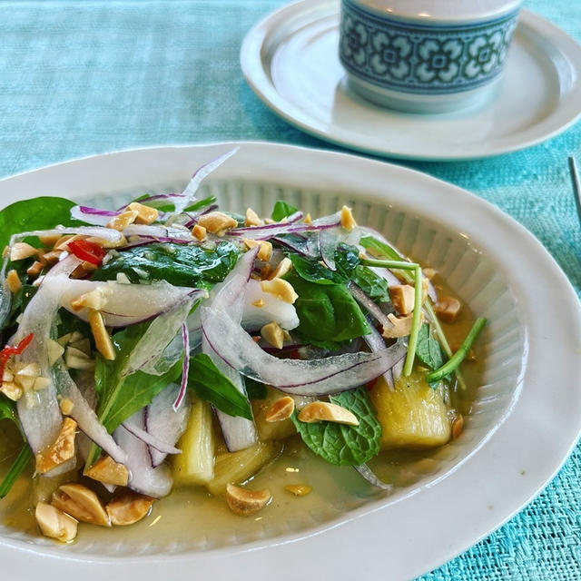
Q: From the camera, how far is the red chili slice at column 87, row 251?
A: The red chili slice at column 87, row 251 sits about 11.0 inches away.
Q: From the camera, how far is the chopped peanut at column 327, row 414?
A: The chopped peanut at column 327, row 414 sits about 10.5 inches away.
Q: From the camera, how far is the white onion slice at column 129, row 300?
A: The white onion slice at column 129, row 300 sits about 10.5 inches away.
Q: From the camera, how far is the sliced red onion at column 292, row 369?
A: The sliced red onion at column 292, row 369 sits about 10.8 inches away.
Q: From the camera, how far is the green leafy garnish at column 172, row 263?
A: The green leafy garnish at column 172, row 263 sits about 10.8 inches away.
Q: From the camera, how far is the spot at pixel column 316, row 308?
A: The spot at pixel column 316, row 308 sits about 11.0 inches away.
